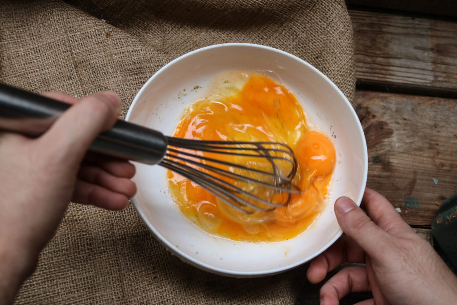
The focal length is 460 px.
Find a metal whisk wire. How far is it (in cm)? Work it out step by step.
Position in the image: (216, 175)
Edges: (165, 154), (298, 189)
Span in pixels = √((298 − 165)² + (189 − 154)²) = 138 px
Physical span ≈ 11.2 cm
Depth = focal length × physical span / span in pixels = 460 × 11.2 / 138 = 37.3 cm
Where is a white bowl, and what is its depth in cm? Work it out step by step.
Position in the image: (320, 114)
Edges: (241, 43), (250, 275)
Span in pixels = √((250 − 241)² + (275 − 43)²) = 232 px
Physical span ≈ 20.3 cm
Depth = focal length × physical span / span in pixels = 460 × 20.3 / 232 = 40.2 cm
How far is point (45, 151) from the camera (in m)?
0.278
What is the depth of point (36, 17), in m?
0.427
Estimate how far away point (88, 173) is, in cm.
34.2
